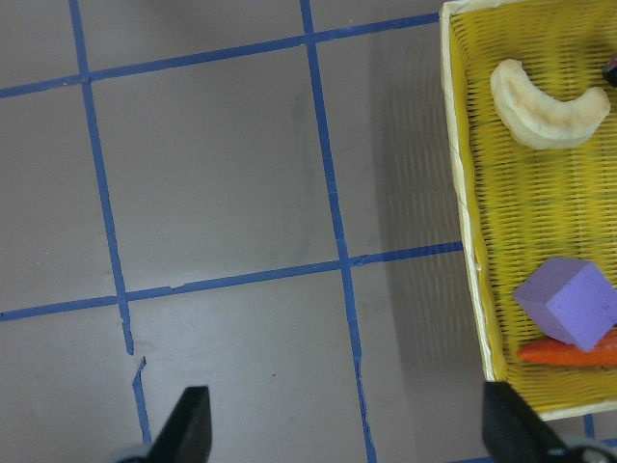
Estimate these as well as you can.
is the gripper right of the basket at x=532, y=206
no
How far forward until the jaws are level with the basket? Give it in centimeters.
approximately 31.0 centimeters
